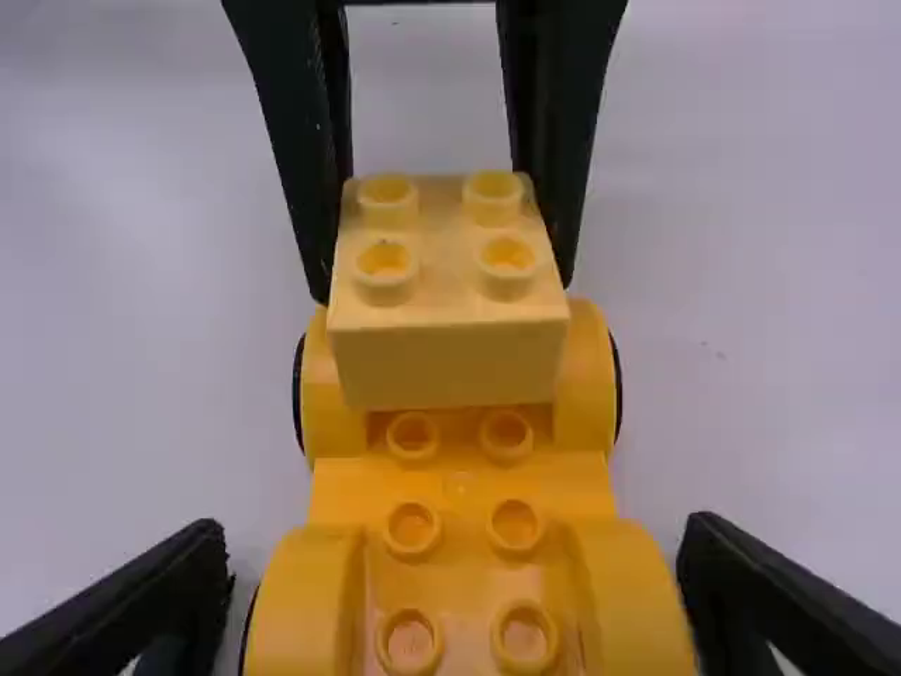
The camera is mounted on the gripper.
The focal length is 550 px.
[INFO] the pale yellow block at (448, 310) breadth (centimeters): 3.2
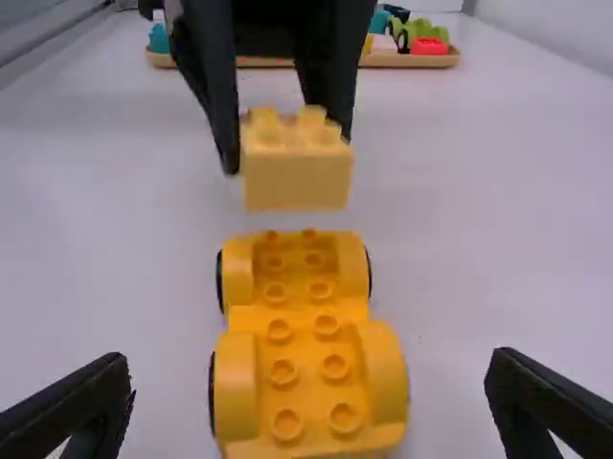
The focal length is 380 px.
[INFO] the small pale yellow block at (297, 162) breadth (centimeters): 3.2
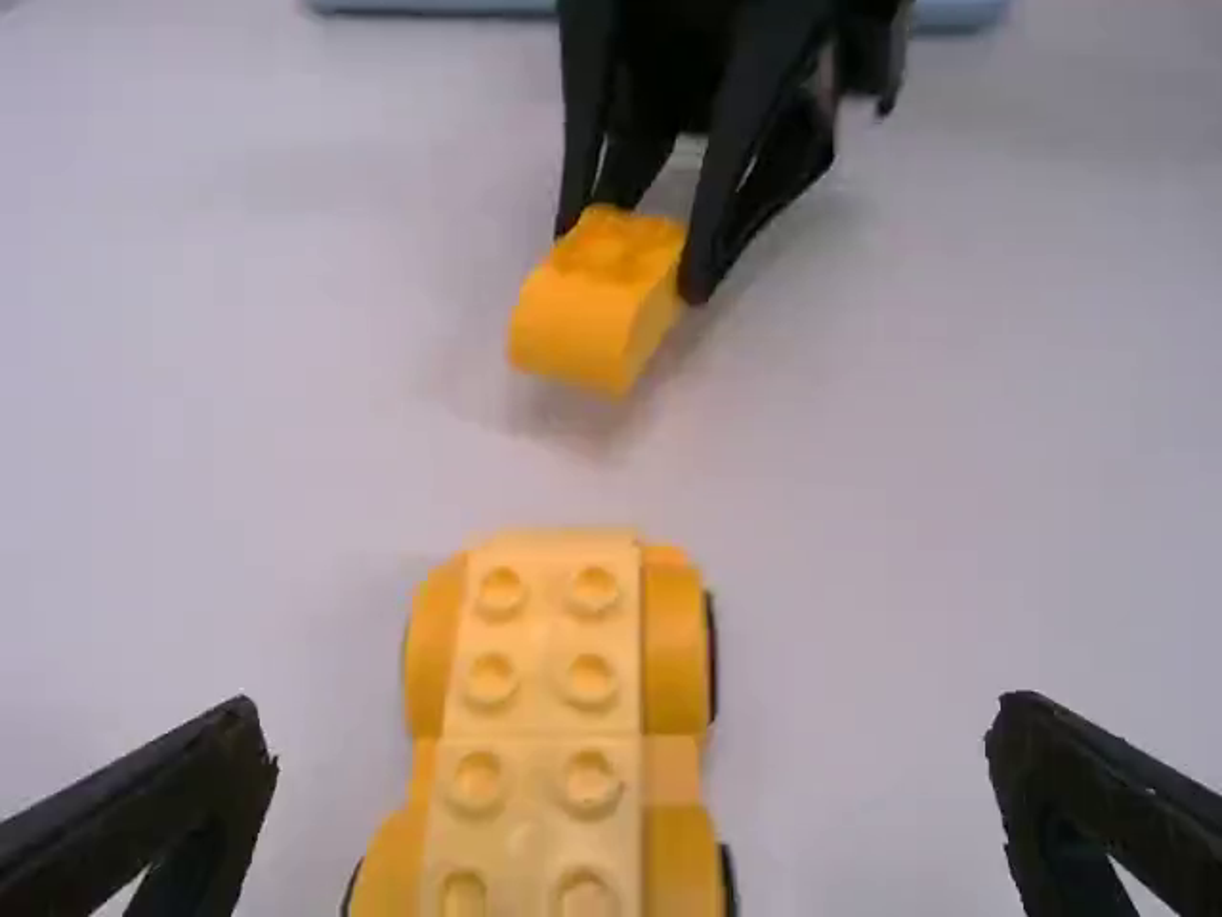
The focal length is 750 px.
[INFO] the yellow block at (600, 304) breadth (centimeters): 4.0
